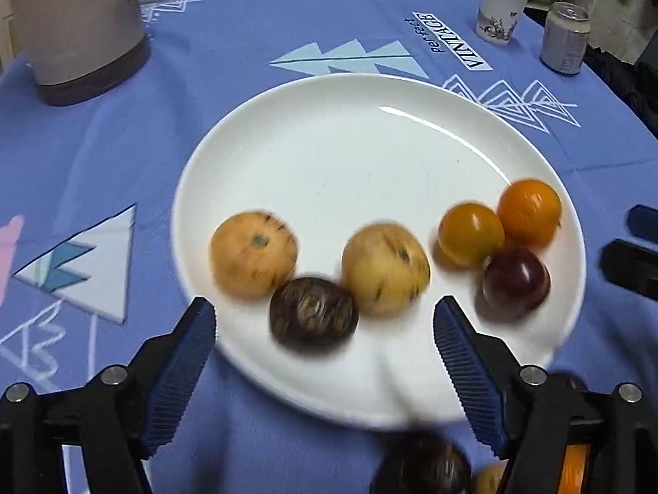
Of the two, the dark red fruit at (514, 283) and the paper cup, the one nearest the camera is the dark red fruit.
The span of the dark brown wrinkled fruit at (314, 313) from edge to edge is 43 mm.
The dark brown wrinkled fruit at (314, 313) and the blue patterned cloth differ in depth, and the closer of them is the dark brown wrinkled fruit.
Of the small orange fruit at (470, 235) and the white plate, the more distant from the viewpoint is the white plate.
